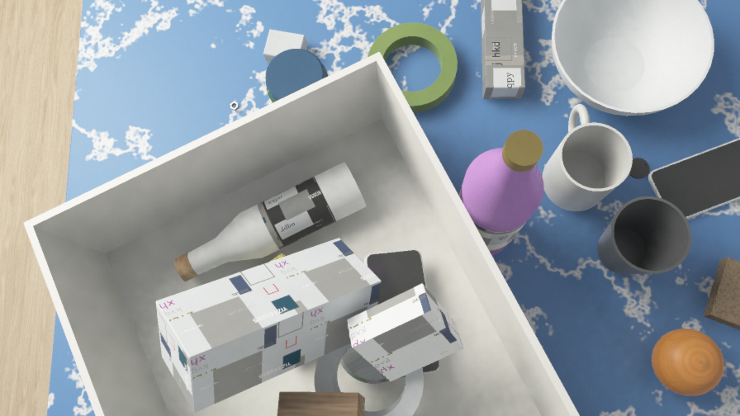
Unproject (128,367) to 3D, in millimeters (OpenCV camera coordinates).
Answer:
(-264, 175, 739)

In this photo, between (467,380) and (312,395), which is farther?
(467,380)

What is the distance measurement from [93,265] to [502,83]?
1.746ft

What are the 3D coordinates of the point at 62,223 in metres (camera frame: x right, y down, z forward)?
(-0.320, 0.016, 0.703)

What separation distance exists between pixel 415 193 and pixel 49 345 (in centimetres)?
126.3

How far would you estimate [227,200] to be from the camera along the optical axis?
0.846 metres

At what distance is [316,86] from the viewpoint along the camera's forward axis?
696 mm

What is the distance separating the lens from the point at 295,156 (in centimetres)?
84.0

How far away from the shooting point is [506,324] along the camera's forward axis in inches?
27.63

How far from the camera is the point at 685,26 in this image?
824mm

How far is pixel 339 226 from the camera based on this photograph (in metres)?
0.831

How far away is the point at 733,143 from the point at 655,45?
154 millimetres

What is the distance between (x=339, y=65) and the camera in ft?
2.901

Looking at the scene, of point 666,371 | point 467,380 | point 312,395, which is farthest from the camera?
point 467,380

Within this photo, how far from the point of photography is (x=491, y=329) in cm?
79.3

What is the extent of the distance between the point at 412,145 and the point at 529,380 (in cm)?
28.5

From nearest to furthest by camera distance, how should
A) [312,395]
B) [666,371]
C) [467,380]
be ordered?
1. [312,395]
2. [666,371]
3. [467,380]

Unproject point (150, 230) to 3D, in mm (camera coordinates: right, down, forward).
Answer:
(-273, 28, 841)

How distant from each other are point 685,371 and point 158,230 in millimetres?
629

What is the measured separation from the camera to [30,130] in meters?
1.828

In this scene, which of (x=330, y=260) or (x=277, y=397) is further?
(x=277, y=397)

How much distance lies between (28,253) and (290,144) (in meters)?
1.252

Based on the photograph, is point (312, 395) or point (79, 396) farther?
point (79, 396)
